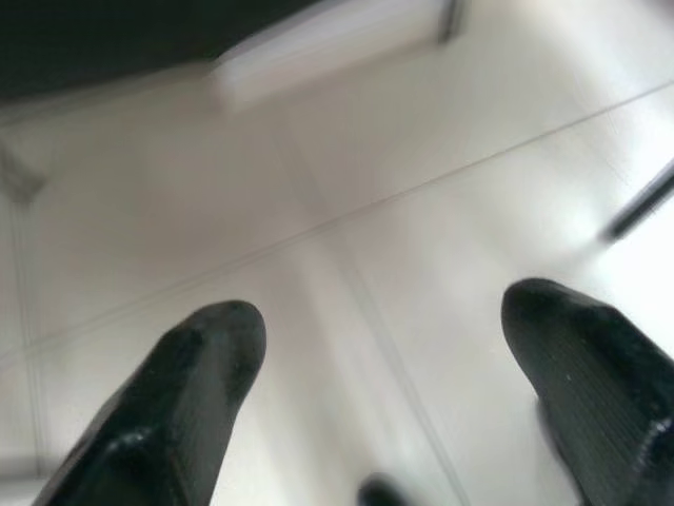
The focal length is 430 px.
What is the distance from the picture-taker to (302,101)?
91.2cm

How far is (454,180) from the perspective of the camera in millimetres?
839

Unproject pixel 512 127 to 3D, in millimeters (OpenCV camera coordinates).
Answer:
(351, -257, 873)

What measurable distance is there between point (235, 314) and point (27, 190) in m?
0.99

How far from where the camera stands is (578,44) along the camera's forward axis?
0.96 metres

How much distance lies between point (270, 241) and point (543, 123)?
606 millimetres

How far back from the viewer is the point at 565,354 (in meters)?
0.08

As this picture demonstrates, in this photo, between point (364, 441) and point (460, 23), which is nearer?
point (364, 441)

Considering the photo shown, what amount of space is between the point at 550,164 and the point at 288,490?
2.477 feet

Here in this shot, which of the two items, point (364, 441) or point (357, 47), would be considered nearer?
point (364, 441)

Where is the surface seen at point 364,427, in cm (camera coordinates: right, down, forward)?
(3.7, 27.4, 66.7)

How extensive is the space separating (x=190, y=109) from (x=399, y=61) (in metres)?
0.47

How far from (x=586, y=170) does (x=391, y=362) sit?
54.1 centimetres

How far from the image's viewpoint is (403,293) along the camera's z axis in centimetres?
76.5

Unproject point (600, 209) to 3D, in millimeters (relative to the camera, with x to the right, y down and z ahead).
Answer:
(493, -82, 805)

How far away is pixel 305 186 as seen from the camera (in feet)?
2.77

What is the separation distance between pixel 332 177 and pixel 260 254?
207mm

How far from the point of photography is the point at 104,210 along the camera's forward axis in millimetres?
843

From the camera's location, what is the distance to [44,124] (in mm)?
900

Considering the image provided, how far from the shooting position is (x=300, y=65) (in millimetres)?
921
